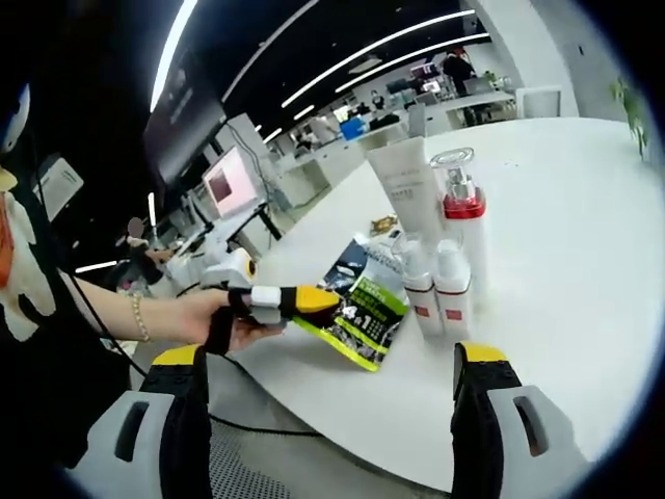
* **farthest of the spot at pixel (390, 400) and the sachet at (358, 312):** sachet at (358, 312)
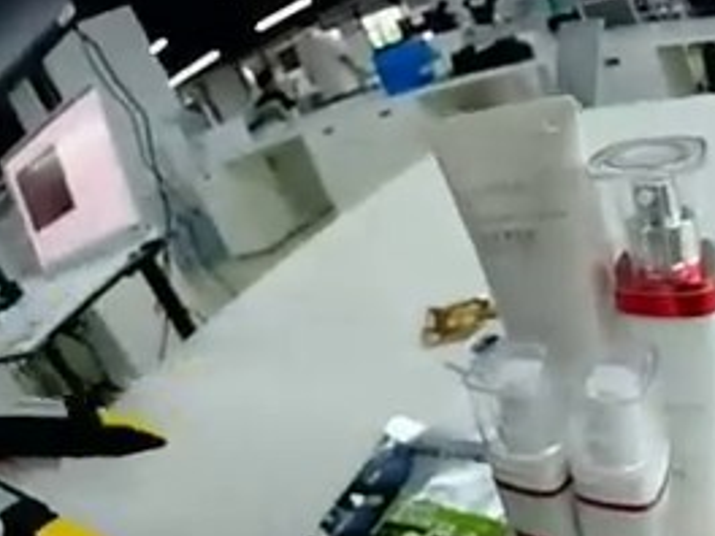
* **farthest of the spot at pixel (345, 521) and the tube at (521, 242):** spot at pixel (345, 521)
